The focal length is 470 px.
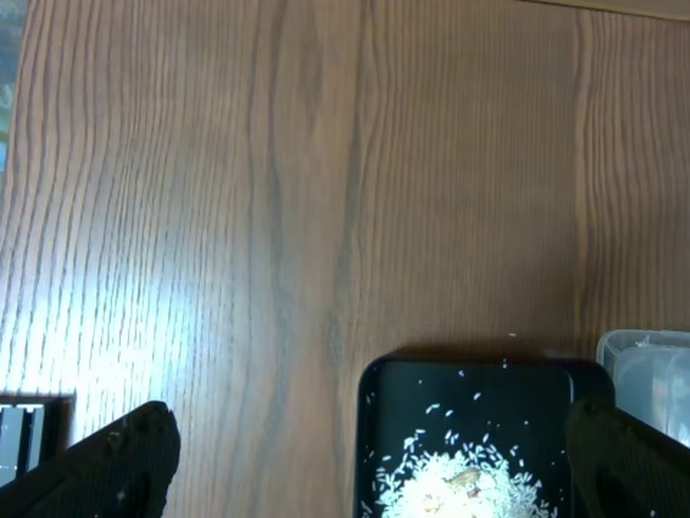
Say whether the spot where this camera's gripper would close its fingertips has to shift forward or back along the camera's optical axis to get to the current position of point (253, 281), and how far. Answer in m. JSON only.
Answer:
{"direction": "forward", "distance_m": 0.268}

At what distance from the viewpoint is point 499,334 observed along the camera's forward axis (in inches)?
14.53

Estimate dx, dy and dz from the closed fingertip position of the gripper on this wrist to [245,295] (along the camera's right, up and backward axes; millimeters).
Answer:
(-80, 6, -266)

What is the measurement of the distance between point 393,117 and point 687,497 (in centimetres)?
35.9

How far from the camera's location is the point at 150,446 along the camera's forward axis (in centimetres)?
9.0

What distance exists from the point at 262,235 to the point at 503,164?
20.8 centimetres

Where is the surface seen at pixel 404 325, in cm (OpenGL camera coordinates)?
(4.7, -5.3, -36.6)

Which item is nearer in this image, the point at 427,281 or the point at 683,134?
the point at 427,281

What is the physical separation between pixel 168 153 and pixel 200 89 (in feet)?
0.19

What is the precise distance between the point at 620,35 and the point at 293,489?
476 mm

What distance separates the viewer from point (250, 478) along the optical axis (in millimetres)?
345

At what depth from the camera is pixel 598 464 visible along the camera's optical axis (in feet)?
0.26

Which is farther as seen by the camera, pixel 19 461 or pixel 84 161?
pixel 84 161

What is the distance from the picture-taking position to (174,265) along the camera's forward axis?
1.184ft

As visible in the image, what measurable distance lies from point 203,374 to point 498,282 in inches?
9.46

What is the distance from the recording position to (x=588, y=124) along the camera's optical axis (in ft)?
1.30

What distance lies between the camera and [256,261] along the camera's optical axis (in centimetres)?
36.5

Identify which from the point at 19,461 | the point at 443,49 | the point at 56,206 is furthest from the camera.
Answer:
the point at 443,49

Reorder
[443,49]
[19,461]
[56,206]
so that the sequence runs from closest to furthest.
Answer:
[19,461] < [56,206] < [443,49]

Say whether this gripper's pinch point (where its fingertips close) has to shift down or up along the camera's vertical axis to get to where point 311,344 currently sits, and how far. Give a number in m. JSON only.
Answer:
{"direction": "down", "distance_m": 0.032}

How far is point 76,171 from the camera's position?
36.5 centimetres

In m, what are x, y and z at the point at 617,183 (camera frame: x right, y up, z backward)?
(0.236, 0.066, -0.391)

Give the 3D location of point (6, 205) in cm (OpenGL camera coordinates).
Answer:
(-25.3, 4.0, -36.0)

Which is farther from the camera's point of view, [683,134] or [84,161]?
[683,134]

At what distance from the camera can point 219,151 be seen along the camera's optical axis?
1.226 feet

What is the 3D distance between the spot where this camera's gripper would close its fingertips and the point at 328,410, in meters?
0.27
